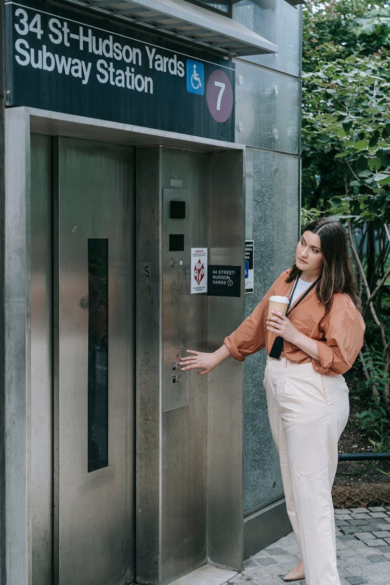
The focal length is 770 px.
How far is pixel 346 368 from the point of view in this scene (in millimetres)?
3801

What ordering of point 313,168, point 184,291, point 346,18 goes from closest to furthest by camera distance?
point 184,291, point 313,168, point 346,18

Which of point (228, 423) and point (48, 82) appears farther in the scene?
point (228, 423)

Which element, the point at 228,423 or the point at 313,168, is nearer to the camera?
the point at 228,423

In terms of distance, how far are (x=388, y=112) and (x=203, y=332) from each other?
8.05 ft

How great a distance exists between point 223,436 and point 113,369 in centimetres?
90

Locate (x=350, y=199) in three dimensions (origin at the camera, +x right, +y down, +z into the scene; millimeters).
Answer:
(1221, -732, 6020)

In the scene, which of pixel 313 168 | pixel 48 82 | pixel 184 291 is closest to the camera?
pixel 48 82

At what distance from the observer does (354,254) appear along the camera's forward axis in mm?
7445

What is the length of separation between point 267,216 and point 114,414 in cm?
166

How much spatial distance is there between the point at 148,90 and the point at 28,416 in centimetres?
172

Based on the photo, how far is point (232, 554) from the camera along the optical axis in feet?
15.0

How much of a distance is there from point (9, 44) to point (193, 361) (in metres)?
2.03

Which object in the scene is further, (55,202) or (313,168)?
(313,168)

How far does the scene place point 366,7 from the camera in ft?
35.4

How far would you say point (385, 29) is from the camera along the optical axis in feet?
27.9

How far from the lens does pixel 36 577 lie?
3.73 m

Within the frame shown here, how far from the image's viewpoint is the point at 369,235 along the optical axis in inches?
334

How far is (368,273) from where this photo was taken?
880cm

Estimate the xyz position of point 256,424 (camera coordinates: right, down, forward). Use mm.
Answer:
(395, 843, 4902)

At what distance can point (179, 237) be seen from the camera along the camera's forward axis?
14.3 feet

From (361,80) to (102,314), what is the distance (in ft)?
12.8

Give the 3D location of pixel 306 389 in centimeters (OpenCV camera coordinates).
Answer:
(56, 49, 387)
